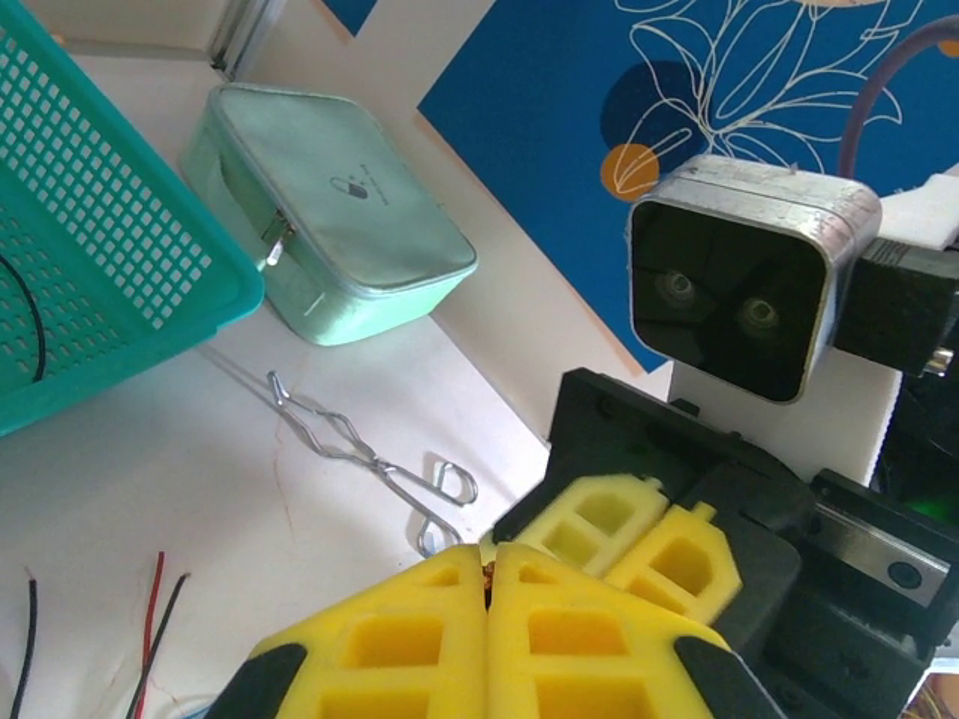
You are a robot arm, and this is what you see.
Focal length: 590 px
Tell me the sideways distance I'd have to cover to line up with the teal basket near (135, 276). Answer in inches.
Something like 10.1 in left.

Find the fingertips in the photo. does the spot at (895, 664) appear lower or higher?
The spot at (895, 664) is lower in the photo.

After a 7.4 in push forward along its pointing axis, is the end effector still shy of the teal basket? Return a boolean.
True

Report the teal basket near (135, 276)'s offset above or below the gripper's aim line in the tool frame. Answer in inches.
The gripper should go 2.3 in down.

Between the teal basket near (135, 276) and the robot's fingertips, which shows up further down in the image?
In the image, the robot's fingertips appear further down.

